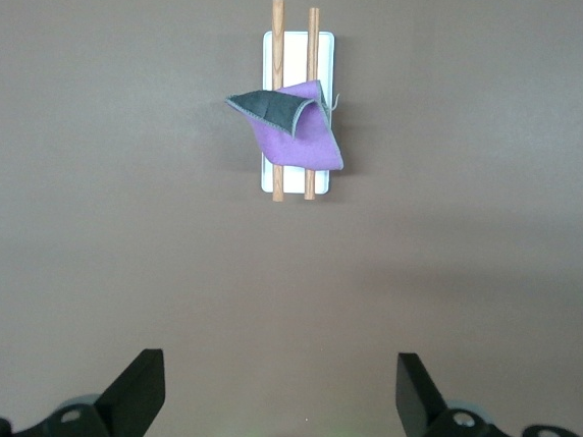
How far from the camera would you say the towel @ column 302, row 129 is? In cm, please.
48.8cm.

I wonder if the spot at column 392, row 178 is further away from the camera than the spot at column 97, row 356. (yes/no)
No.

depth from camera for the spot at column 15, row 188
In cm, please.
67.3cm.

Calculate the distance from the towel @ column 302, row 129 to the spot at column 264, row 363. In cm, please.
40.9cm.

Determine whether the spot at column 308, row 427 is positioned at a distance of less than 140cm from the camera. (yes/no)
Yes.

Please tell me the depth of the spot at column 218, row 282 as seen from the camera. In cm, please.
66.4cm.

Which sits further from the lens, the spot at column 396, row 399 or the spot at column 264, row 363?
The spot at column 264, row 363.

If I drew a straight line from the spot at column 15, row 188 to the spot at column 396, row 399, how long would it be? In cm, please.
72.8cm.

